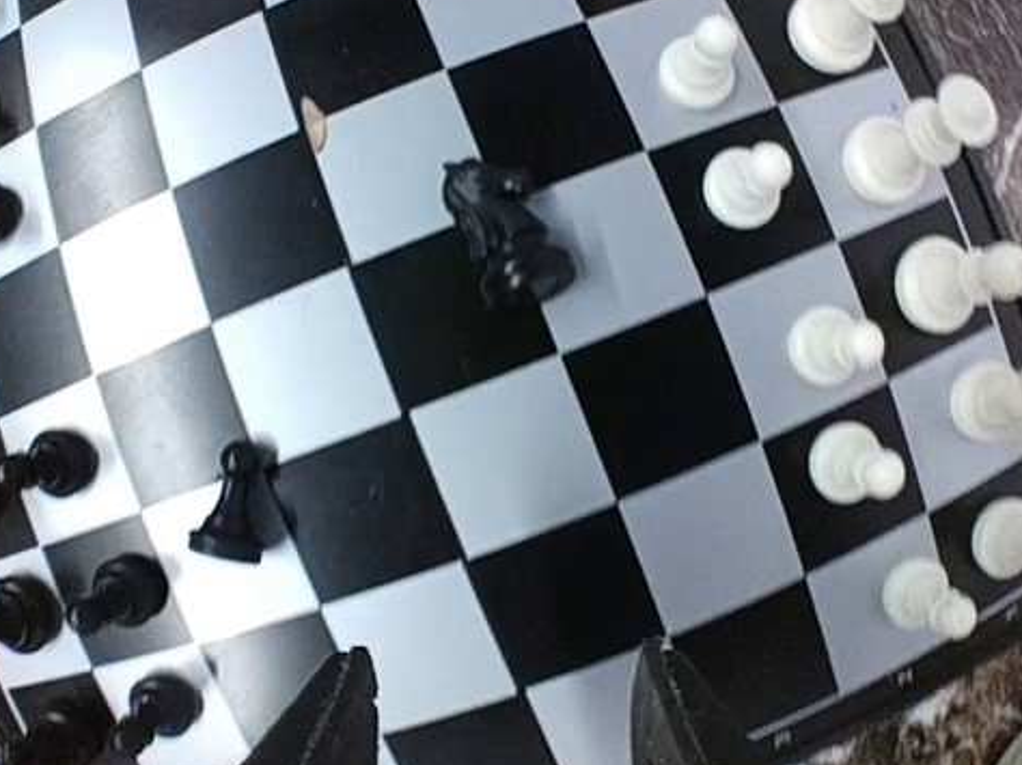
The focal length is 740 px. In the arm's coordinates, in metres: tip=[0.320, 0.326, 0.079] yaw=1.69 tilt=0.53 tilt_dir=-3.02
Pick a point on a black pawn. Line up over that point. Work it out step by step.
Black pawn: at (227, 535)
Spot straight below the gripper: (506, 592)
Error right in the image ≈ -0.054 m
Error up in the image ≈ 0.012 m
Image right, in the arm's axes = (cos(yaw), sin(yaw)) = (cos(1.69), sin(1.69)) = (-0.119, 0.993)
Image up, in the arm's axes = (-sin(yaw), cos(yaw)) = (-0.993, -0.119)
Move = error right * image right + error up * image up = -0.054 * (-0.119, 0.993) + 0.012 * (-0.993, -0.119) = (-0.005, -0.055) m
Target = tip + move = (0.320, 0.326) + (-0.005, -0.055) = (0.315, 0.271) m
Length of the move = sqrt((-0.005)^2 + (-0.055)^2) = 0.055 m
Lined up to begin with (within 0.02 m)? 0.055 >= 0.02, so no
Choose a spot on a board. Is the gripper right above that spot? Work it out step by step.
Board: at (518, 494)
Spot straight below the gripper: (506, 592)
Error right in the image ≈ 0.002 m
Error up in the image ≈ 0.020 m
Image right, in the arm's axes = (cos(yaw), sin(yaw)) = (cos(1.69), sin(1.69)) = (-0.119, 0.993)
Image up, in the arm's axes = (-sin(yaw), cos(yaw)) = (-0.993, -0.119)
Move = error right * image right + error up * image up = 0.002 * (-0.119, 0.993) + 0.020 * (-0.993, -0.119) = (-0.020, 0.000) m
Target = tip + move = (0.320, 0.326) + (-0.020, 0.000) = (0.300, 0.326) m
Length of the move = sqrt((-0.020)^2 + 0.000^2) = 0.02000 m
Lined up (within 0.02 m)? 0.02000 >= 0.02, so no
